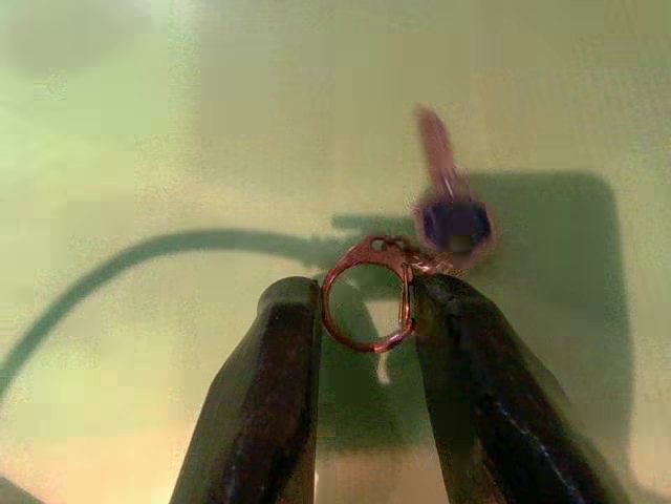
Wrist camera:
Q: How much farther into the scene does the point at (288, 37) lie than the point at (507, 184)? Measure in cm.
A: 2.3
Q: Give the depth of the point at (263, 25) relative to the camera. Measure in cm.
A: 13.8
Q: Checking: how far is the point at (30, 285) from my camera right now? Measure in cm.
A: 11.7
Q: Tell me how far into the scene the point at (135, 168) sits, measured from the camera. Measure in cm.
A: 12.6
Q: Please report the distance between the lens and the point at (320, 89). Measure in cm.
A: 12.7
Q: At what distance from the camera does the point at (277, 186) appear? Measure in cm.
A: 11.9
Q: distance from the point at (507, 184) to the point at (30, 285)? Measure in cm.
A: 13.3
